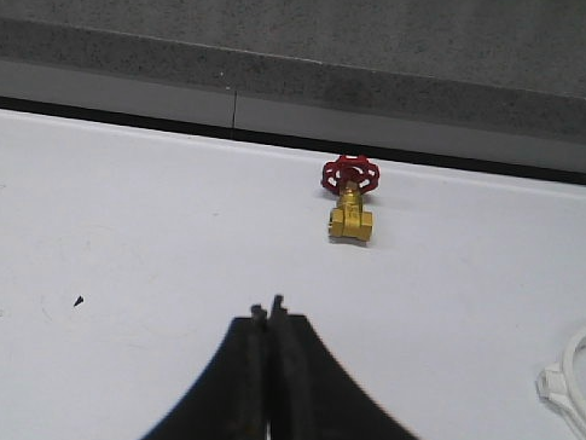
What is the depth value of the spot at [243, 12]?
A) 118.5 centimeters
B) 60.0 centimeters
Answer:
B)
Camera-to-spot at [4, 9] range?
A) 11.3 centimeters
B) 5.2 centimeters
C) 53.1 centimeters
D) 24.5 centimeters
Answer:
C)
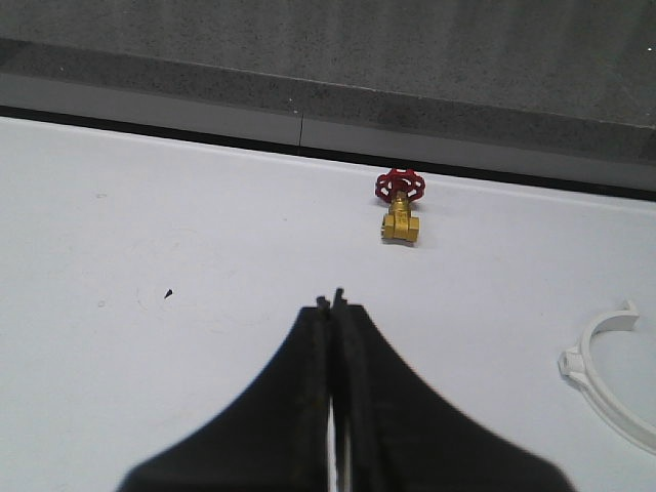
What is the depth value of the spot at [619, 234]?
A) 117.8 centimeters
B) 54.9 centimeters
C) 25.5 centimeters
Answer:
B)
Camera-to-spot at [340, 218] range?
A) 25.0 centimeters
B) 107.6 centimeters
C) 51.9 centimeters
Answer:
C)
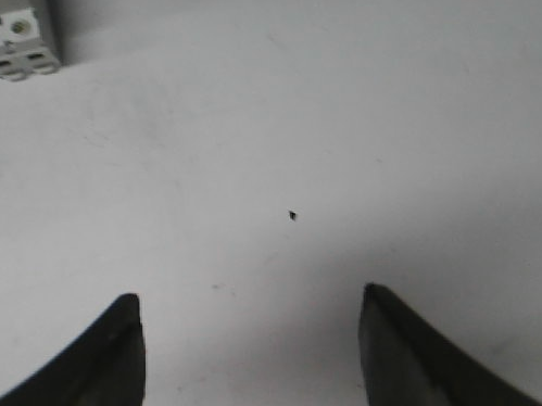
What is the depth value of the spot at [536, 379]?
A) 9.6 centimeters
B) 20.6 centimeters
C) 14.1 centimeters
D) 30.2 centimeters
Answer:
D)
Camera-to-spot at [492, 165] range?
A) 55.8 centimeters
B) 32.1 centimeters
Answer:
B)
